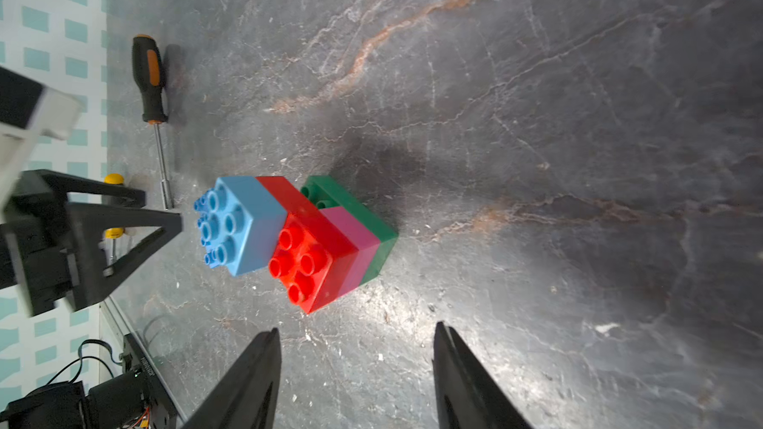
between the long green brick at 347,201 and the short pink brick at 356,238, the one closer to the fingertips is the short pink brick.
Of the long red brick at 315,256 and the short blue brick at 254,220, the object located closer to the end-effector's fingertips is the long red brick.
